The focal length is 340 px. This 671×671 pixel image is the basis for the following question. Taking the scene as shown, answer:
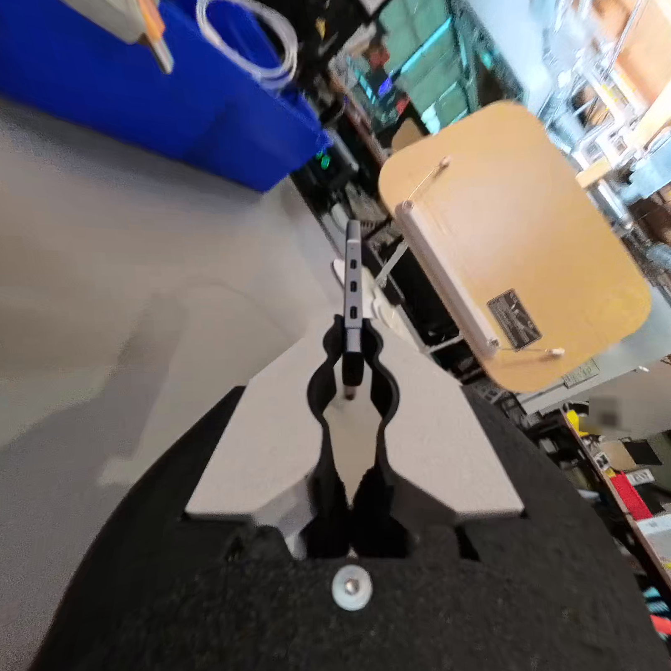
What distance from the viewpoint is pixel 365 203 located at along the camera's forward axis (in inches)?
147.77

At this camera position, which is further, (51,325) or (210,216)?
(210,216)

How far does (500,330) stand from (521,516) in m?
0.38

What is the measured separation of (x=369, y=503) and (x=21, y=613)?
19.5 cm

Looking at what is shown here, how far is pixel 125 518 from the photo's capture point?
63mm

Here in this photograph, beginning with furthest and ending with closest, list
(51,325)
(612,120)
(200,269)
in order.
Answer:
(612,120) > (200,269) > (51,325)

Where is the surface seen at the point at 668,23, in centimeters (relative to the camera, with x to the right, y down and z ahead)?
(332.7, -309.1, 330.9)

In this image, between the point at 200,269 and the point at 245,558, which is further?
the point at 200,269

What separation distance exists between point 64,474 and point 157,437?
39 mm

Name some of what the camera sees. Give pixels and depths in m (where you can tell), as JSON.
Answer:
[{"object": "hub", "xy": [352, 285], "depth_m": 0.145}, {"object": "coiled white cable", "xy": [252, 39]}]

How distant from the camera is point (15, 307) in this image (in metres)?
0.16

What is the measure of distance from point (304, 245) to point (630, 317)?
418mm

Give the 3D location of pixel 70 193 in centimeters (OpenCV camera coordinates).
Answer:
(-15.4, -8.2, 21.4)

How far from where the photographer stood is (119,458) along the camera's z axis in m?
0.15

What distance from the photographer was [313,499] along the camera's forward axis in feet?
0.23

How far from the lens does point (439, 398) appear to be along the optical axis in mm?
88

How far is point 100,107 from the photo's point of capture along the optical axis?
245 mm

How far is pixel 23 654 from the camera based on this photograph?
102 millimetres
